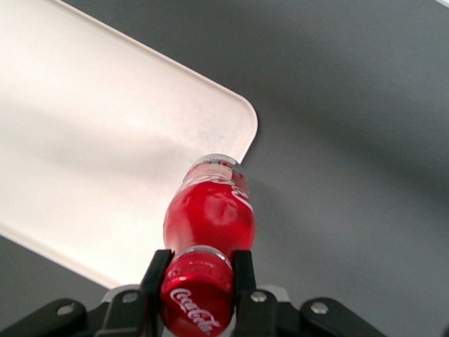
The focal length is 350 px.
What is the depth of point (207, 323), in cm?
11.7
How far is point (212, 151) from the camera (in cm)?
40.8
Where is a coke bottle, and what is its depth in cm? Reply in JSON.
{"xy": [209, 214], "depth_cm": 16.2}
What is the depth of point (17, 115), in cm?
39.8
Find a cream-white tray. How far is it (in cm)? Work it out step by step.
Position in the image: (53, 122)
Edges: (3, 235), (112, 28)
Size in the image = √((112 − 3)² + (235 − 28)²) = 234 px
Real size ≈ 27.3 cm
Distance from the camera = focal length × real size ÷ size in the image = 350 × 27.3 ÷ 234 = 40.8 cm
